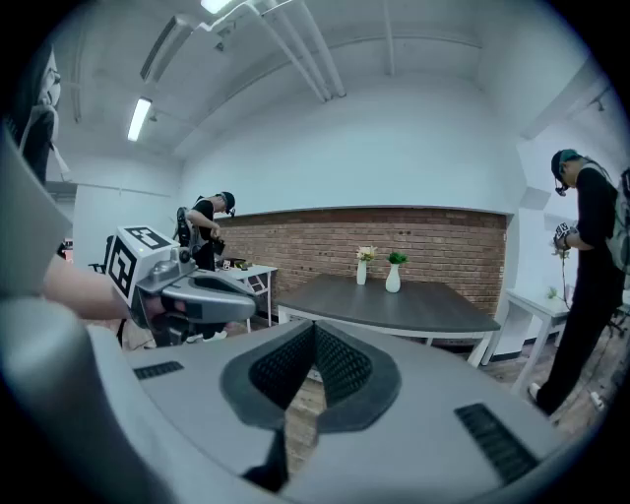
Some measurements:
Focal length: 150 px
Tell me how far into the scene the spot at pixel column 315, row 217 sits, measured from the camera. Round it.
Seen from the camera, the spot at pixel column 315, row 217 lies at a depth of 1.6 m.

how far apart the spot at pixel column 315, row 217 and the spot at pixel column 332, row 210
Round it.
The 3D distance between the spot at pixel column 315, row 217 and the spot at pixel column 332, row 210 comes to 0.2 m.

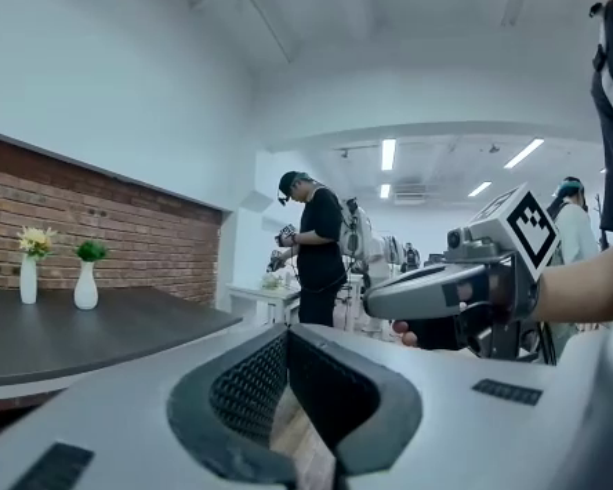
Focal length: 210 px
Tell me how far into the scene the spot at pixel column 403, row 71 sits, measured from the camera. Round it.
Seen from the camera, the spot at pixel column 403, row 71 lies at a depth of 1.4 m.

how far apart the spot at pixel column 242, row 62 and the spot at pixel column 185, row 57
Round it.
The 3D distance between the spot at pixel column 242, row 62 and the spot at pixel column 185, row 57 comes to 0.9 m.

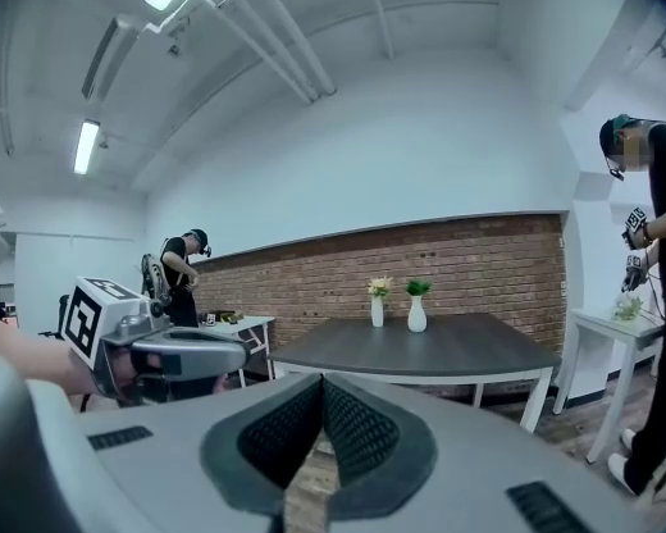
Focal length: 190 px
Tell me how far into the scene the spot at pixel column 220, row 176 sits, measured from the camera. Round it.
Seen from the camera, the spot at pixel column 220, row 176 lies at a depth of 2.0 m.

how far apart the spot at pixel column 369, row 218 and the spot at pixel column 320, row 291
Round it.
The 3D distance between the spot at pixel column 369, row 218 and the spot at pixel column 320, row 291 comes to 0.7 m.

